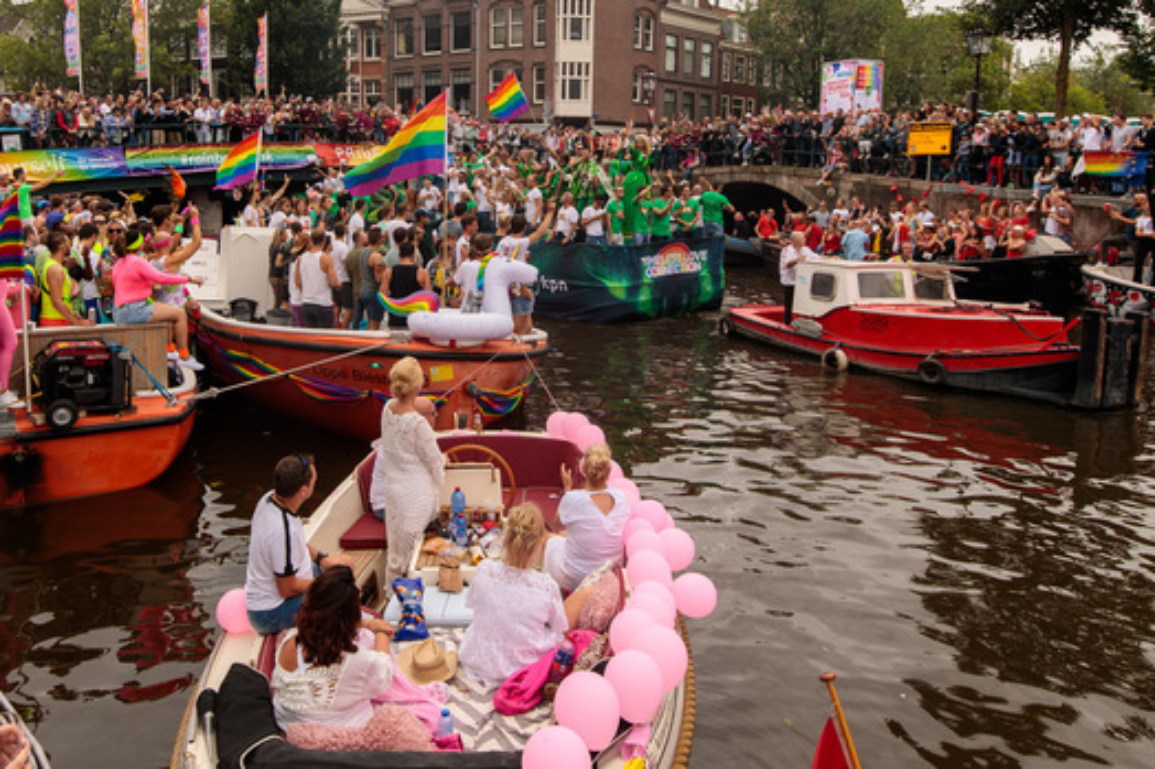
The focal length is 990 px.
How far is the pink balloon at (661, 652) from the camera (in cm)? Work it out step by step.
Opposite edges: (646, 634), (681, 682)
Real size ~ 31.7 cm
Apparent size = sqrt((681 - 646)**2 + (682 - 634)**2) = 59 px
Distance = focal length * real size / apparent size = 990 * 31.7 / 59 = 531.9 cm
